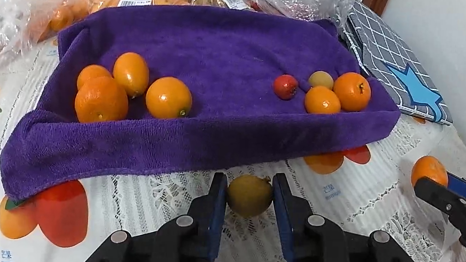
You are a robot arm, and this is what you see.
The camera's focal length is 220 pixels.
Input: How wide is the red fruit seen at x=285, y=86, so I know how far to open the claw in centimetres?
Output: 2.2 centimeters.
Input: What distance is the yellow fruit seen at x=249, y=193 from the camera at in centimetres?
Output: 10.8 centimeters.
